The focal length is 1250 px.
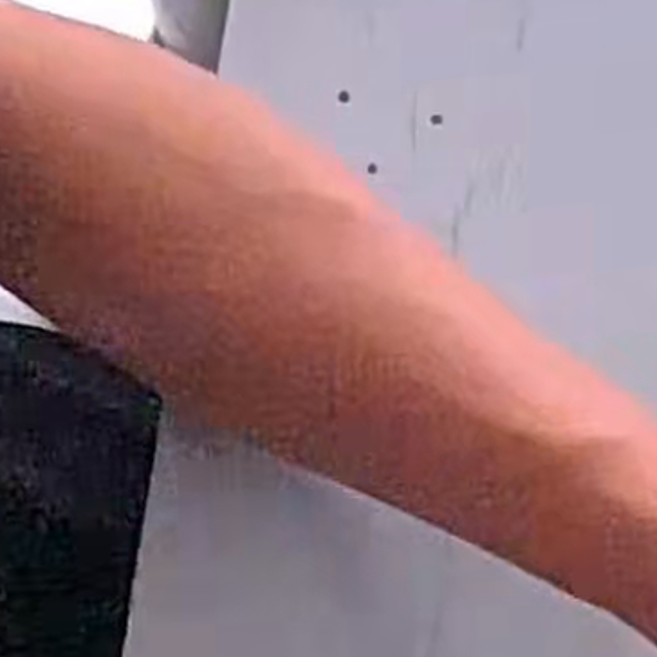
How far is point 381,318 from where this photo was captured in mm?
252

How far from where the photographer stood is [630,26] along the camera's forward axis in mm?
407

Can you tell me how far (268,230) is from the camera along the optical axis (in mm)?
260

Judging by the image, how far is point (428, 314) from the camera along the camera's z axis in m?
0.25

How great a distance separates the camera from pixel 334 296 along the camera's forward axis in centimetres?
25.5

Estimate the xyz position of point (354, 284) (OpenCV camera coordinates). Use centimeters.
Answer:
(0.5, -0.9, 25.5)

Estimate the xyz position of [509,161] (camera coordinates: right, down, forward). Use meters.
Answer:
(0.060, -0.055, 0.420)

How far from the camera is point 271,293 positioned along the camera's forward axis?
0.855ft

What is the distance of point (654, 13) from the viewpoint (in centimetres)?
40.3

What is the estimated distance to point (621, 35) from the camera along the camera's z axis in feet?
1.34

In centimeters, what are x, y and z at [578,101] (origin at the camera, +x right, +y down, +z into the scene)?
(8.2, -7.3, 41.2)

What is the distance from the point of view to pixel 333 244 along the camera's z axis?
10.15 inches
